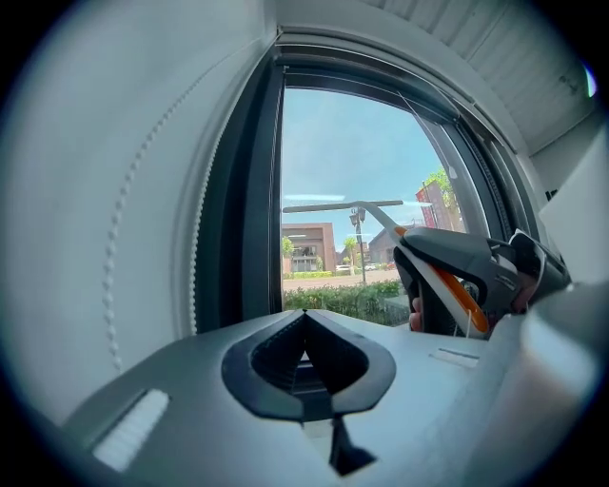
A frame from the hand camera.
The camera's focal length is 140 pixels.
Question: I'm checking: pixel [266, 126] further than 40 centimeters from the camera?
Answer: nope

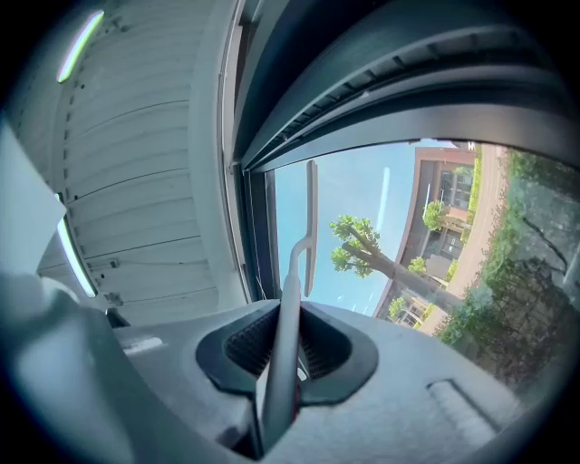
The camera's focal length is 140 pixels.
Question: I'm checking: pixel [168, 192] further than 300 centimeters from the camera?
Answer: nope

